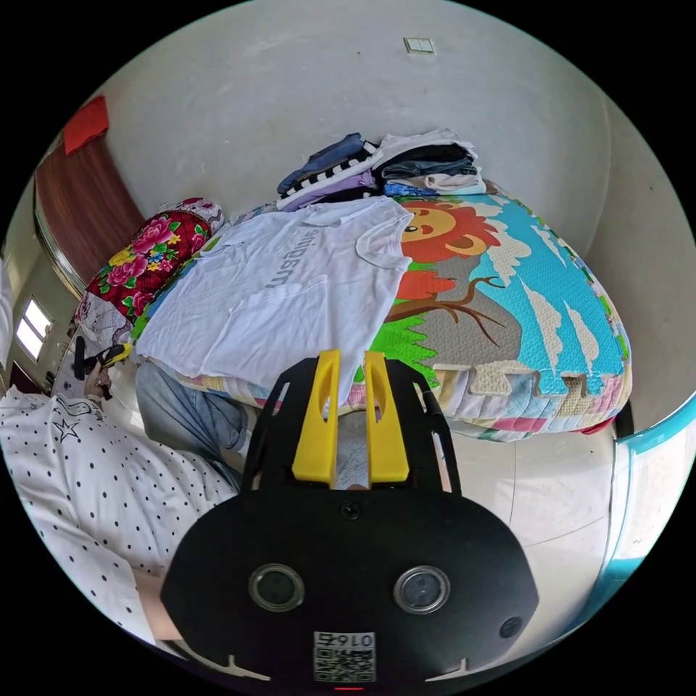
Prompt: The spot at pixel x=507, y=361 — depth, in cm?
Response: 18.9cm

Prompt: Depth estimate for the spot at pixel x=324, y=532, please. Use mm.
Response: 39mm

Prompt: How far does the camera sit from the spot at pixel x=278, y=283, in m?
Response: 0.371m

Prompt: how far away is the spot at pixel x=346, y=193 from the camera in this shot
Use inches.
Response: 23.8in

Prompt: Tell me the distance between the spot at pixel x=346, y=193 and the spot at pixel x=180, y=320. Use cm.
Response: 68.6cm

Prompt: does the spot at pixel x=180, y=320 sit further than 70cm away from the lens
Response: no

